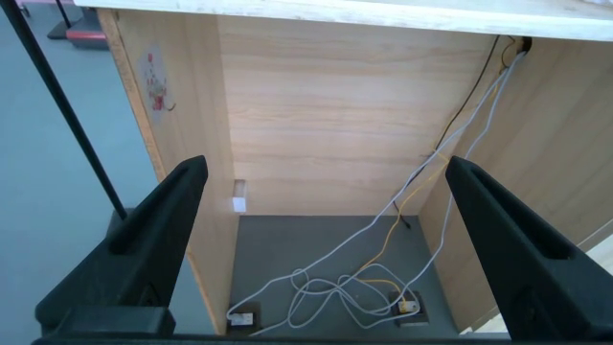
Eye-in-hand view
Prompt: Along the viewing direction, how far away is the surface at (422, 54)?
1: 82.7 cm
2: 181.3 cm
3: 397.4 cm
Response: 1: 82.7 cm

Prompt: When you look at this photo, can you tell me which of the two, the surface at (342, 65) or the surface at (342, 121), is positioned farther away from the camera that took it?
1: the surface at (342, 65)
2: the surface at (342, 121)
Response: 2: the surface at (342, 121)

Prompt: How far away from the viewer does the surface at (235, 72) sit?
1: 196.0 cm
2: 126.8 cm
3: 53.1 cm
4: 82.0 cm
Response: 4: 82.0 cm

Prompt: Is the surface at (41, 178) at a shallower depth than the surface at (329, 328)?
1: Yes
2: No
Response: 2: No

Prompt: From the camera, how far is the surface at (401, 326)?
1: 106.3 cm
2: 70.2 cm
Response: 1: 106.3 cm

